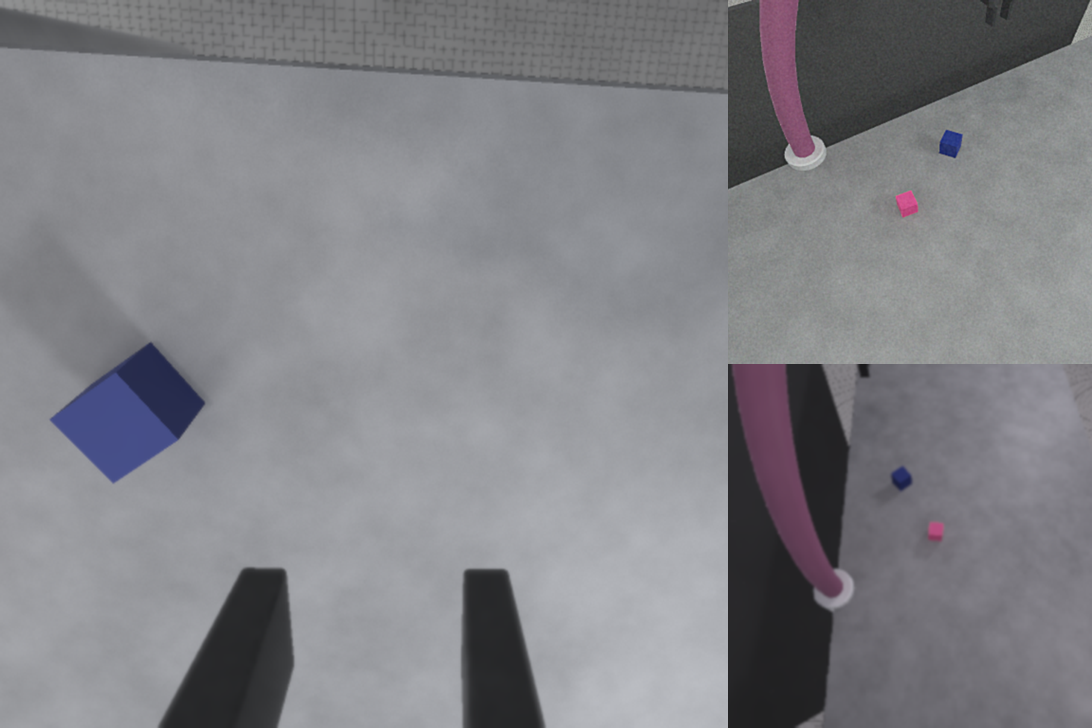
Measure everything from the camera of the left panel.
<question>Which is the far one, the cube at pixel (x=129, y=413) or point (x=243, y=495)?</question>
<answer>Point (x=243, y=495).</answer>
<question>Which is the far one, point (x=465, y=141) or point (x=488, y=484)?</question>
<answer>Point (x=488, y=484).</answer>
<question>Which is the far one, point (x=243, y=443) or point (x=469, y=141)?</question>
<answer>Point (x=243, y=443).</answer>
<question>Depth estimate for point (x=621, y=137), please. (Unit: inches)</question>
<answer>11.4 inches.</answer>
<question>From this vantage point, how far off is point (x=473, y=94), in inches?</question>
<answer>11.4 inches.</answer>
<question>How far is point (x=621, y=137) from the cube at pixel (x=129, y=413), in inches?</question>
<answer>9.7 inches.</answer>
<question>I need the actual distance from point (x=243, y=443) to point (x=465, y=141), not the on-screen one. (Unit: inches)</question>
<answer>7.3 inches.</answer>
